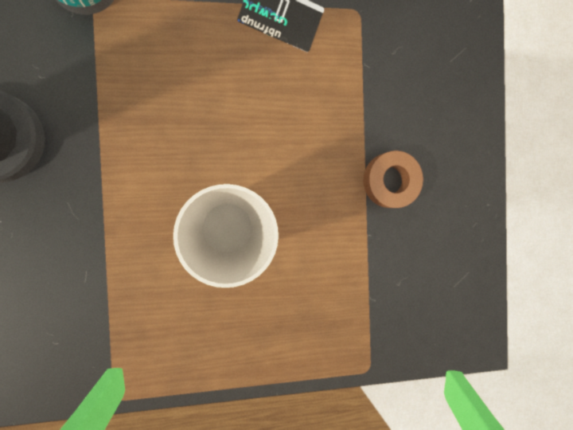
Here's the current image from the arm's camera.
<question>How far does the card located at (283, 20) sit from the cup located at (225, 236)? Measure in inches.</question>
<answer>about 9.8 in</answer>
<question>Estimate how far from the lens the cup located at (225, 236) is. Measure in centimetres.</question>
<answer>about 39.7 cm</answer>
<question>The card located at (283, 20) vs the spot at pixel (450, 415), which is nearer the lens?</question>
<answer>the card located at (283, 20)</answer>
